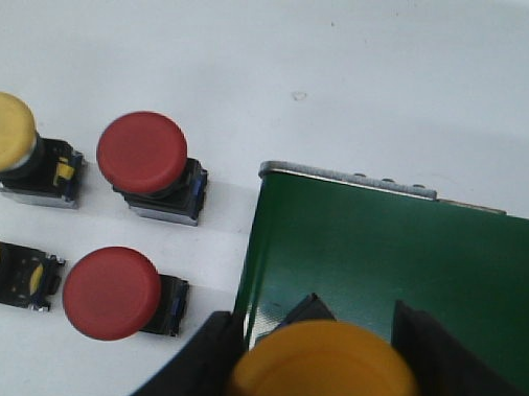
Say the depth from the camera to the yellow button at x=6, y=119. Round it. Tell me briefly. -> 9in or so.
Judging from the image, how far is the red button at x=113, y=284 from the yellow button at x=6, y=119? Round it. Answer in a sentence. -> It's about 3in.
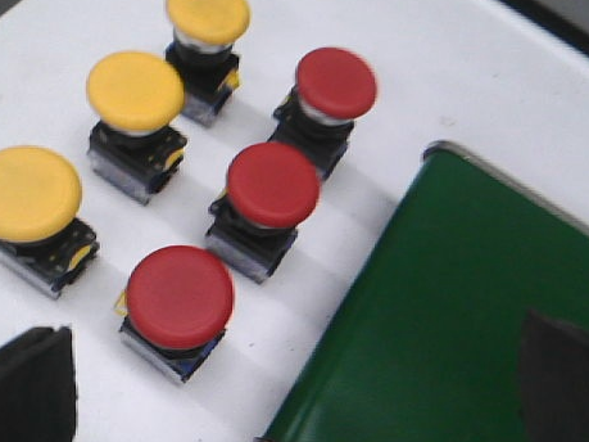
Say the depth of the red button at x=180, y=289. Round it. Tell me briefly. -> 9in or so.
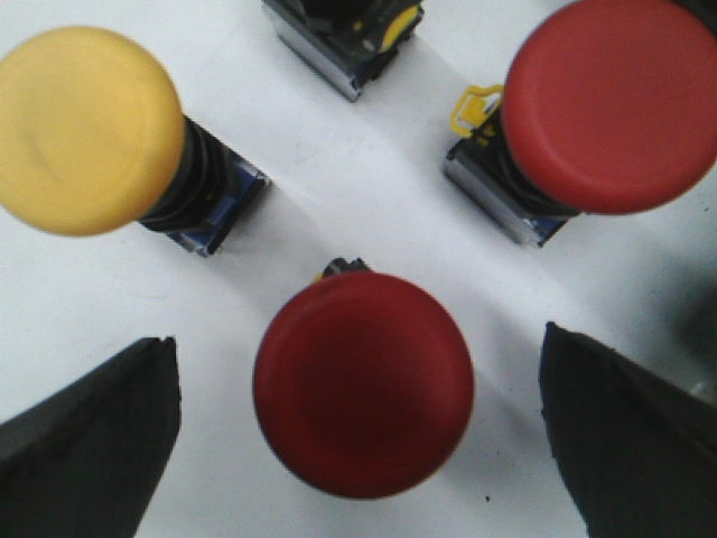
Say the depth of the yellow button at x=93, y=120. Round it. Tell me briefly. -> 4in or so.
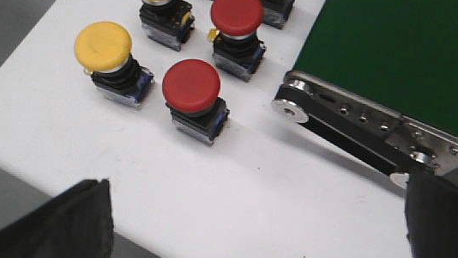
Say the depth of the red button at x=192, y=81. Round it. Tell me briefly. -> 11in or so.
